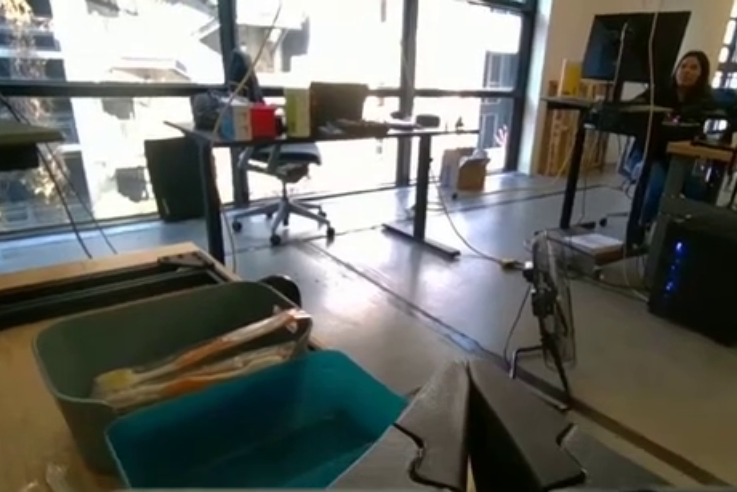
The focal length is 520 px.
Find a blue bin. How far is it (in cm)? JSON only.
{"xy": [276, 430], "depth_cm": 43.8}
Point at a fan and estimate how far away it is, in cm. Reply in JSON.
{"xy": [547, 266], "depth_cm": 193.0}
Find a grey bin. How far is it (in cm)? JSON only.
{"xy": [101, 342], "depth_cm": 45.9}
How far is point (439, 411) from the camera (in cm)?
7.9
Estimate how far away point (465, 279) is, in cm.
295.2
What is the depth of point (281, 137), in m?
2.246
